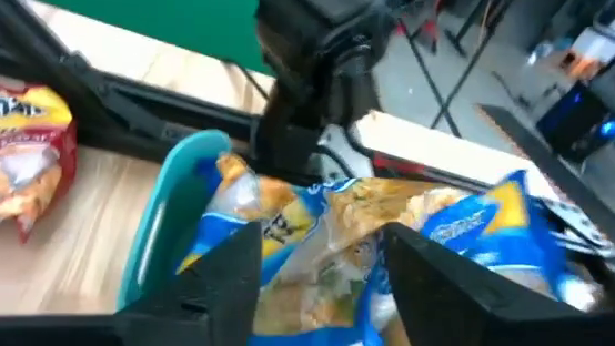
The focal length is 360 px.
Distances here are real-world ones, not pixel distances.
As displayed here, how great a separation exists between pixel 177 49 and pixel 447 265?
1.199 feet

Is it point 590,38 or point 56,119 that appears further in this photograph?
point 590,38

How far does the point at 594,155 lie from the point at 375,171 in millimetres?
3332

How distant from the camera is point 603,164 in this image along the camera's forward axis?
282.7cm

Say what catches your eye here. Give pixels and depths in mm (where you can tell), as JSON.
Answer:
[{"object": "teal bin", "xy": [161, 222], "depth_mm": 147}, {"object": "blue-edged packet", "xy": [311, 232]}]

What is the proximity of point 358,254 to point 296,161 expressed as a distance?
166 mm

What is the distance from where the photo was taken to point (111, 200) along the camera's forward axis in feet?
0.73

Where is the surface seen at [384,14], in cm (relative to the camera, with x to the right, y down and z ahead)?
(4.4, -9.1, 21.1)

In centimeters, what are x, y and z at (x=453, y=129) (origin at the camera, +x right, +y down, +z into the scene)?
(95.5, -28.7, 240.7)

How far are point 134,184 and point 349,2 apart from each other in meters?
0.17

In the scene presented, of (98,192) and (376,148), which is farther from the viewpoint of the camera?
(376,148)

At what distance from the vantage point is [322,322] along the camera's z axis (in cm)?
12.2

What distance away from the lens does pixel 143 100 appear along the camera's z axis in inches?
10.08

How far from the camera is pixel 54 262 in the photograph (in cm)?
18.5

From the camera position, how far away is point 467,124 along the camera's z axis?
2527 mm

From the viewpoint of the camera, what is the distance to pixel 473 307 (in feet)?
0.22

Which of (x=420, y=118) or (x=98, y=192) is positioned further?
(x=420, y=118)

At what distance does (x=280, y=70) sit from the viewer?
24.0 cm
